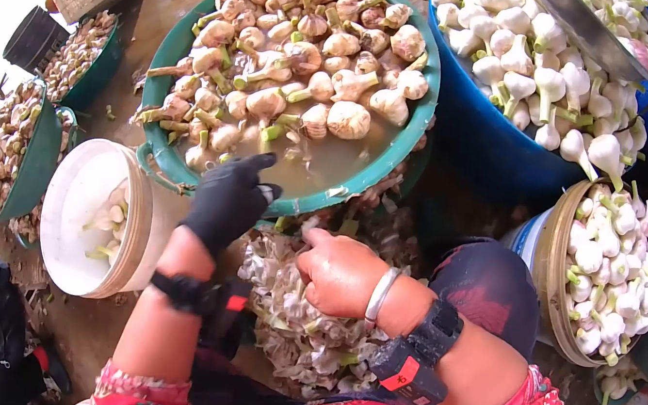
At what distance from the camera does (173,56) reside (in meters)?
0.501

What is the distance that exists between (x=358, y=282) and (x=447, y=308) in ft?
0.269

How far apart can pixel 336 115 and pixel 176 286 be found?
1.026 ft

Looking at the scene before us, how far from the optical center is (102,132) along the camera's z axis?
937 mm

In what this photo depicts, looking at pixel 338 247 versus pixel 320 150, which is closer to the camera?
pixel 338 247

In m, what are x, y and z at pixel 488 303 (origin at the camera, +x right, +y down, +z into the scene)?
(0.165, 0.098, 0.252)

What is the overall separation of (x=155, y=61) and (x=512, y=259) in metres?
0.678

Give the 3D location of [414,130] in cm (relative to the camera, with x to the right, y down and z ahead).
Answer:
(12.9, -10.3, 40.4)

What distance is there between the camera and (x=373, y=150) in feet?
1.406

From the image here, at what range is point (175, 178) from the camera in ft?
1.373

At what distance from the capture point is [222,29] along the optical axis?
470 mm

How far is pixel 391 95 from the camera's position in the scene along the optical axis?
1.345 feet

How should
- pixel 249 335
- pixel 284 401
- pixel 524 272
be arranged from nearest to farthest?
pixel 524 272 → pixel 284 401 → pixel 249 335

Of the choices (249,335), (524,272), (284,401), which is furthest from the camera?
(249,335)

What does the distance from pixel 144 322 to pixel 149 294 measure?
30mm

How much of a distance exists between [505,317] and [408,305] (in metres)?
0.116

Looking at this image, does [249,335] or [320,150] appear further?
[249,335]

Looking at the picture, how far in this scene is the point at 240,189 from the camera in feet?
0.992

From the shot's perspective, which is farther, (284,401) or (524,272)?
(284,401)

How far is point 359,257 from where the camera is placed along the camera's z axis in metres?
0.264

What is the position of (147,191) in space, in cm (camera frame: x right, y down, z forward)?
(-30.5, -2.1, 45.1)

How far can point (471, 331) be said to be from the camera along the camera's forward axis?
0.220 meters

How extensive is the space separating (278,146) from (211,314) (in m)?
0.265
